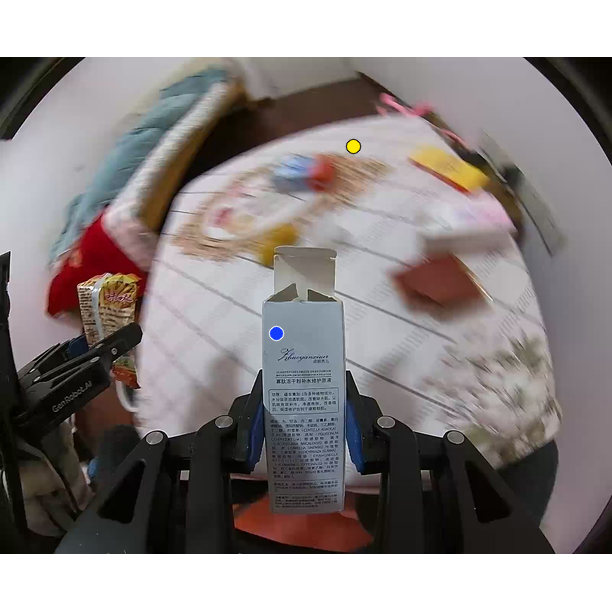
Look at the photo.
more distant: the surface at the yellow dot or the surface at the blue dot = surface at the yellow dot
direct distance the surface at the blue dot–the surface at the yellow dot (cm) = 35.7
